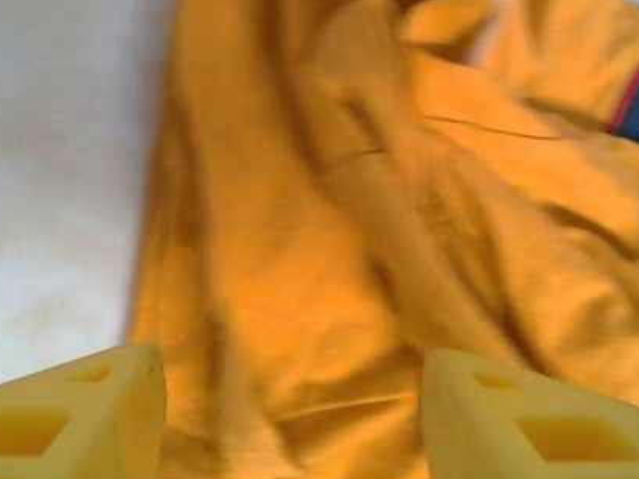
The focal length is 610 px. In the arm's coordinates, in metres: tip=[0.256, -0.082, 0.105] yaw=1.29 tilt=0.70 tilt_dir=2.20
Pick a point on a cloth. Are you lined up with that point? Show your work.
Cloth: pixel (405, 167)
Spot straight below the gripper: (155, 298)
Error right in the picture ~ 0.055 m
Error up in the picture ~ 0.036 m
Picture right, in the arm's axes = (cos(yaw), sin(yaw)) = (cos(1.29), sin(1.29)) = (0.277, 0.961)
Picture up, in the arm's axes = (-sin(yaw), cos(yaw)) = (-0.961, 0.277)
Move = error right * picture right + error up * picture up = 0.055 * (0.277, 0.961) + 0.036 * (-0.961, 0.277) = (-0.019, 0.063) m
New position = tip + move = (0.256, -0.082) + (-0.019, 0.063) = (0.237, -0.019) m
Distance to move = sqrt((-0.019)**2 + 0.063**2) = 0.066 m
Lined up (within 0.02 m)? 0.066 >= 0.02, so no
